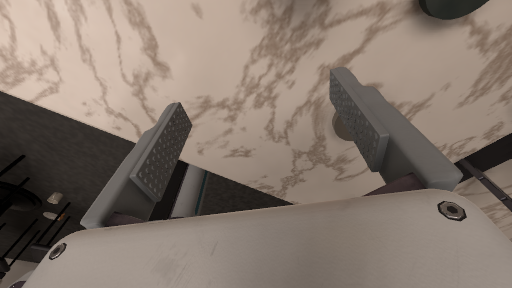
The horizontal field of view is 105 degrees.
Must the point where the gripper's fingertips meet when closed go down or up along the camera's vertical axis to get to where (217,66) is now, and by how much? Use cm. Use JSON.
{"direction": "up", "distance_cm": 9.0}

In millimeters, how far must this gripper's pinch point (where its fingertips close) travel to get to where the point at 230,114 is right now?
232

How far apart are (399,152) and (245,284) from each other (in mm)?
66

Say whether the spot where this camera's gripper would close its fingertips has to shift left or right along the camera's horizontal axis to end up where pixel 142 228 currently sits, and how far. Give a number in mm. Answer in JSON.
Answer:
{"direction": "left", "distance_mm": 29}

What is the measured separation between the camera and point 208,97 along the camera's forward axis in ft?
1.135

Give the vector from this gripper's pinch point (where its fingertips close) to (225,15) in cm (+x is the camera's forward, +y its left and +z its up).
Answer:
(12.3, 4.0, 14.1)

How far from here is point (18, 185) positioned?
1838mm

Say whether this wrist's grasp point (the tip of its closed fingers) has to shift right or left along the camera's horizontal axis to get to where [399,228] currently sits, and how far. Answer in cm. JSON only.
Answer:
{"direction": "right", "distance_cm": 2.9}

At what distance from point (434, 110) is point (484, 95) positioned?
0.242 feet

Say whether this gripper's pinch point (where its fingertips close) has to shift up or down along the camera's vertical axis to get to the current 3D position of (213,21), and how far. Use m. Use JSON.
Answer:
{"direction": "up", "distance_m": 0.136}

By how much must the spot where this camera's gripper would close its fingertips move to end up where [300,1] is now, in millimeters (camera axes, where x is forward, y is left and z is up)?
(112, -59, 152)

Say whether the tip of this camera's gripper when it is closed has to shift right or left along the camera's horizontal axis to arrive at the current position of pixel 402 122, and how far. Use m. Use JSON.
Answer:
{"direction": "right", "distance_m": 0.058}

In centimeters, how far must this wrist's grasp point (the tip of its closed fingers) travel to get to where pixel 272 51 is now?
18.8

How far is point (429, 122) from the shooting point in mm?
377

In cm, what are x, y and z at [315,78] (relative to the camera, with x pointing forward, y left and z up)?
(32.2, -9.7, 10.6)

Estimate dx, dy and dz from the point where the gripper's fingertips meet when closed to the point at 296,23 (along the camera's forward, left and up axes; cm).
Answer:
(12.8, -5.7, 13.3)

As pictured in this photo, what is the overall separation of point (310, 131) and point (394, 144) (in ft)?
1.072

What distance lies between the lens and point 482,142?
40.8cm

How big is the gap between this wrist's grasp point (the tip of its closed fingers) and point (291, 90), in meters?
0.211

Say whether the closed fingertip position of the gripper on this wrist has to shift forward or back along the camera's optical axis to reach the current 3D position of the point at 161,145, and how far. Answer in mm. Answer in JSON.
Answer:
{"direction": "back", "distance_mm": 29}
